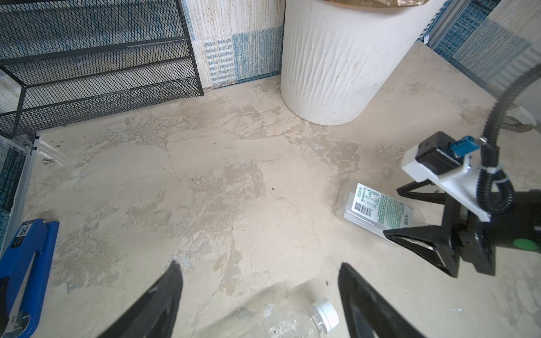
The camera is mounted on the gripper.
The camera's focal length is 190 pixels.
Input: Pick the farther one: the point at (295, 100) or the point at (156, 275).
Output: Probably the point at (295, 100).
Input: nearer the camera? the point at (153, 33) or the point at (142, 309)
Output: The point at (142, 309) is nearer.
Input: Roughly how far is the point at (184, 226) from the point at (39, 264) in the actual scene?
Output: Roughly 8.4 inches in a straight line.
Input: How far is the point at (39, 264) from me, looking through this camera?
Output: 11.3 inches.
